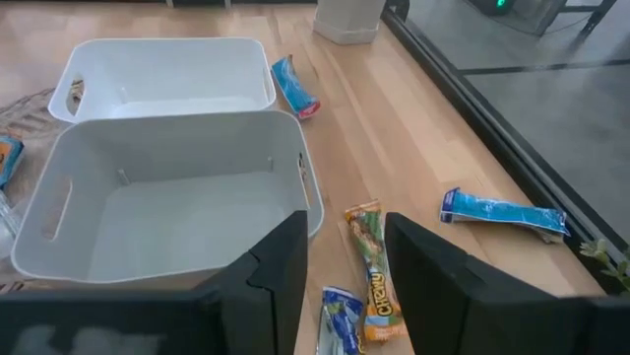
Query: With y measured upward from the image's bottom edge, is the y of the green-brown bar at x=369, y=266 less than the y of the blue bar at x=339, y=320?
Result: no
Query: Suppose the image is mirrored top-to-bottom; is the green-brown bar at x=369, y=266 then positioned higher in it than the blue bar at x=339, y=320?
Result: no
